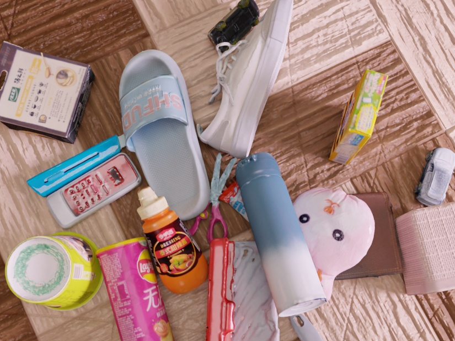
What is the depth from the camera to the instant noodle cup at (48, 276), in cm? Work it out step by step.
Edges: (4, 273), (102, 273)
Real span parallel to the image plane ≈ 12.6 cm
Apparent span = 102 − 4 = 98 px
Focal length ≈ 510 px
Depth = focal length × real span / apparent span = 510 × 12.6 / 98 = 65.6 cm
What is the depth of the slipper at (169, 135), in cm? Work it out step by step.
Edges: (142, 50), (182, 220)
Real span parallel to the image plane ≈ 24.2 cm
Apparent span = √((182 − 142)² + (220 − 50)²) = 175 px
Depth = focal length × real span / apparent span = 510 × 24.2 / 175 = 70.5 cm
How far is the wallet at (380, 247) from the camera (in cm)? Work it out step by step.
Edges: (369, 192), (369, 276)
Real span parallel to the image plane ≈ 12.0 cm
Apparent span = 276 − 192 = 84 px
Depth = focal length × real span / apparent span = 510 × 12.0 / 84 = 72.9 cm
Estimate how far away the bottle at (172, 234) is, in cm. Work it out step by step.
Edges: (140, 189), (194, 289)
Real span parallel to the image plane ≈ 15.2 cm
Apparent span = √((194 − 140)² + (289 − 189)²) = 114 px
Depth = focal length × real span / apparent span = 510 × 15.2 / 114 = 68.0 cm
